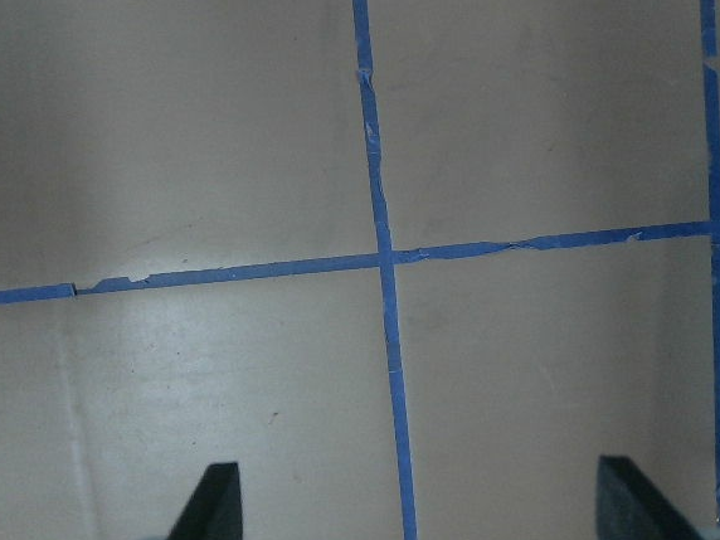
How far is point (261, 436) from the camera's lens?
449 millimetres

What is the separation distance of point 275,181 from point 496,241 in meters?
0.17

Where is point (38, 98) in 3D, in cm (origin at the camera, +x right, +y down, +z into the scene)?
(-23.0, -12.3, 41.9)

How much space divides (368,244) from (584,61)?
0.20 m

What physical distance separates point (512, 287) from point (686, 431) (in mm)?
172

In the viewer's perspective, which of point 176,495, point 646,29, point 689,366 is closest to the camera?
point 646,29

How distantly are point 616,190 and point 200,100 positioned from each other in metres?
0.30

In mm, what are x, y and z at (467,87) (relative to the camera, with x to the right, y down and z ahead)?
(75, -128, 403)

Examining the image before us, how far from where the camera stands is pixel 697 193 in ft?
1.33

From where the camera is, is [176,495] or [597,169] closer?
[597,169]

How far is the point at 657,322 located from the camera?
1.380ft

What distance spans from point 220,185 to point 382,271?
0.433 ft

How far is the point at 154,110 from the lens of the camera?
16.39 inches

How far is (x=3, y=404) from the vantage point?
1.491 ft

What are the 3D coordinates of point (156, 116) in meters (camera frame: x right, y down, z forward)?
(-0.145, -0.110, 0.417)

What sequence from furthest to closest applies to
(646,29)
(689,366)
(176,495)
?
(176,495), (689,366), (646,29)

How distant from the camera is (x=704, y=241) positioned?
410 mm

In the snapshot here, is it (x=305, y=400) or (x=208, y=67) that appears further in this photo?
(x=305, y=400)

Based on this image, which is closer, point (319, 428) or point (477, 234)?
point (477, 234)

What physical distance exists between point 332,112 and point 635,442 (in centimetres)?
33.2

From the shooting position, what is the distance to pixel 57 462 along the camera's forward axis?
459mm

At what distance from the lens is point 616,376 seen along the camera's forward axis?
428mm

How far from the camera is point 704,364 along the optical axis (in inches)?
16.67
